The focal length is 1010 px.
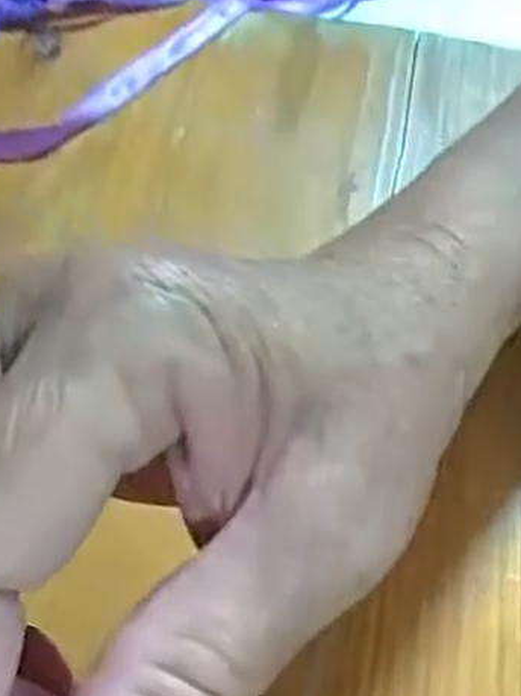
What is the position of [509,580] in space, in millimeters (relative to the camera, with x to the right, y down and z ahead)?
(65, 61, 266)

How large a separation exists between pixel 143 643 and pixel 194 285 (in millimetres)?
51

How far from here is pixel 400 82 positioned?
376 mm

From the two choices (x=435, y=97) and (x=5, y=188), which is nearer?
(x=5, y=188)

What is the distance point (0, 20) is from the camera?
0.38 m

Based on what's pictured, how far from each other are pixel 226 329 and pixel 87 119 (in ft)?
0.76

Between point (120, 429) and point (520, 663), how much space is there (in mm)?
158

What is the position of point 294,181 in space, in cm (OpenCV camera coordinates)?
(1.2, -5.8, 34.7)

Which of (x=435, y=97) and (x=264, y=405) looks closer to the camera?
(x=264, y=405)

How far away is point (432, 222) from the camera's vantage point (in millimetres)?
206

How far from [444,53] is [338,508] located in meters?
0.28

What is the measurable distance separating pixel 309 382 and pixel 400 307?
0.03 metres

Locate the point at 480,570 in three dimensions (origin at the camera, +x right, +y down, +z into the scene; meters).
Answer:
(0.058, 0.058, 0.267)

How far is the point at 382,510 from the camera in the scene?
6.17 inches

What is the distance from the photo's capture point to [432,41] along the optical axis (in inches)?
15.36

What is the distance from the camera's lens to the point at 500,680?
0.25m

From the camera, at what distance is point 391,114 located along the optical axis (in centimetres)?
36.7

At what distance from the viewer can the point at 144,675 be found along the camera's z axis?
14.3 cm

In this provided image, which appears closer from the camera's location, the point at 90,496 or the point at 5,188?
the point at 90,496

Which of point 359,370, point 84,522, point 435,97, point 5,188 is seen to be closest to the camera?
point 84,522

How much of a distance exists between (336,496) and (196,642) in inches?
1.14

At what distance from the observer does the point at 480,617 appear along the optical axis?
261 mm

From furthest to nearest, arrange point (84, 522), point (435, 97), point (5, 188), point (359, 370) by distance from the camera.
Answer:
point (435, 97) → point (5, 188) → point (359, 370) → point (84, 522)
